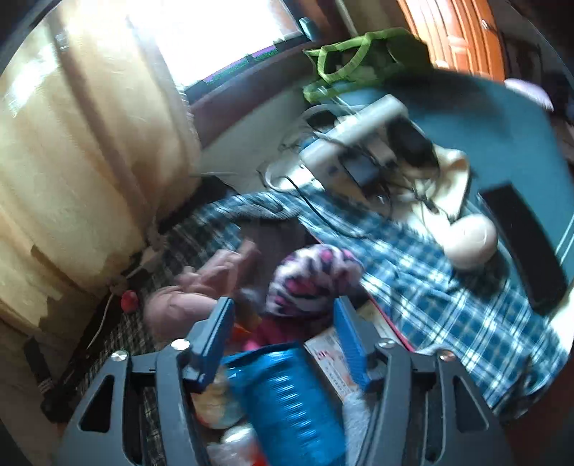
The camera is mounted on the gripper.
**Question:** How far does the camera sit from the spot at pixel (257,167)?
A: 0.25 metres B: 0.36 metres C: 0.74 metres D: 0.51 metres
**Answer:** D

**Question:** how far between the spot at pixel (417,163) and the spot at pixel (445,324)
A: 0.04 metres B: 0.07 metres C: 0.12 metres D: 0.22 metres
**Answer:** D

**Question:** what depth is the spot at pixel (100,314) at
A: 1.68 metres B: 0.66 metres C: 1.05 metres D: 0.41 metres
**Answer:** D

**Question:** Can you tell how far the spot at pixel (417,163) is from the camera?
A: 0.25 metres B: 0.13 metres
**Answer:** A

